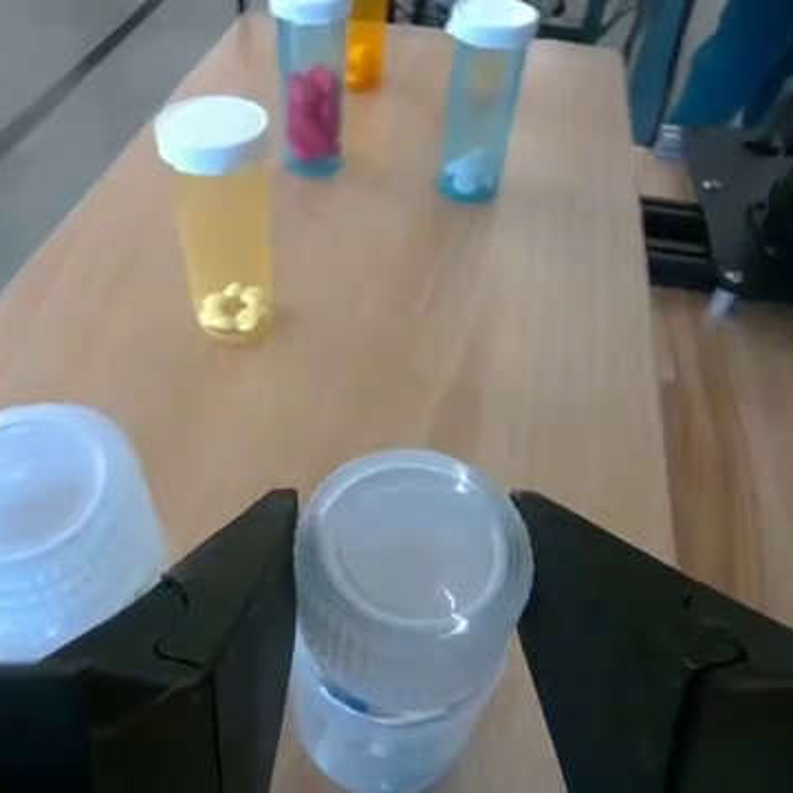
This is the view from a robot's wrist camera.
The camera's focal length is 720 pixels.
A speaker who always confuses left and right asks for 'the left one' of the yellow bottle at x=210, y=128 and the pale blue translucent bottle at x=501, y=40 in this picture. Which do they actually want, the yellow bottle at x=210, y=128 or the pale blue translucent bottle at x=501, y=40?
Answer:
the pale blue translucent bottle
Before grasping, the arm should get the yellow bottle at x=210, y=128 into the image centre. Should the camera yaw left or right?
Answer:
left
